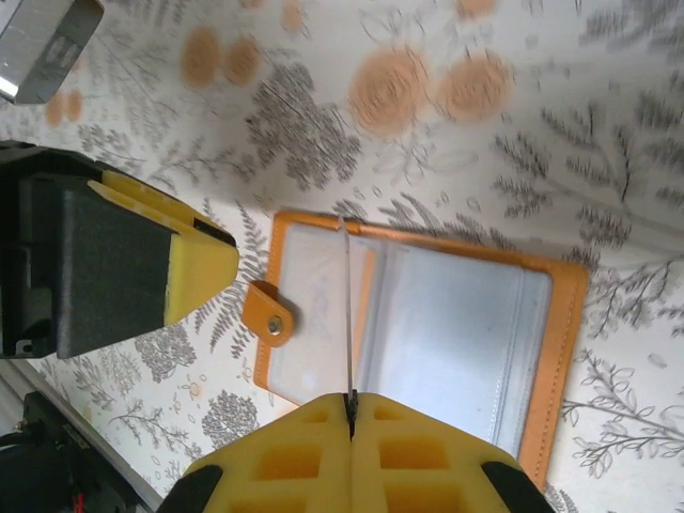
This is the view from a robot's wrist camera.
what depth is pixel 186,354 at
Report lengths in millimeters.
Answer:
I'd say 293 millimeters.
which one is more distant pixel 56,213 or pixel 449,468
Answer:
It would be pixel 56,213.
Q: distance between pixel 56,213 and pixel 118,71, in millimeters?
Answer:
roughly 253 millimeters
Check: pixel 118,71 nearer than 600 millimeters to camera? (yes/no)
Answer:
Yes
